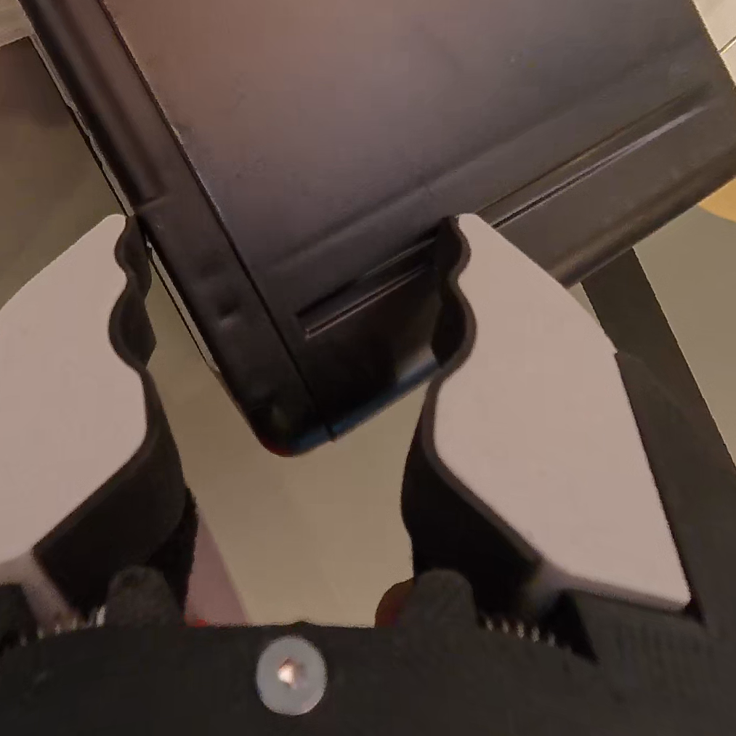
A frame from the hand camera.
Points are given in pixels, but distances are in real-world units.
- d(the point at (129, 110), the point at (472, 100)): 8.2 centimetres
- direct distance the point at (727, 404)–the point at (346, 337): 40.7 centimetres
- Distance (the point at (213, 256), the point at (49, 7)): 6.5 centimetres
- sensor-to-point at (346, 337) distance: 13.4 centimetres
- viewer distance to the point at (472, 100): 14.1 centimetres
- which nearer the point at (49, 7) or the point at (727, 404): the point at (49, 7)
- depth at the point at (129, 110): 11.4 centimetres
- closer to camera (the point at (25, 710) vs the point at (213, 256)): the point at (25, 710)
